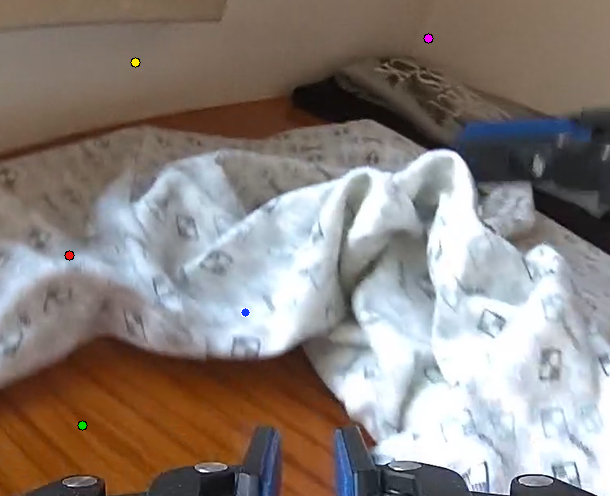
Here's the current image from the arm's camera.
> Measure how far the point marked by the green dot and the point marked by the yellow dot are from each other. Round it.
Approximately 0.28 m.
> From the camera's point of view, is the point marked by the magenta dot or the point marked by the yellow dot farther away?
The point marked by the magenta dot, I'd say.
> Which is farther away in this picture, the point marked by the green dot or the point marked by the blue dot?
I'd go with the point marked by the blue dot.
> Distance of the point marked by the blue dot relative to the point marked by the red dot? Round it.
Just about 0.07 m.
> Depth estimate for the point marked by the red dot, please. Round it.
Roughly 0.22 m.
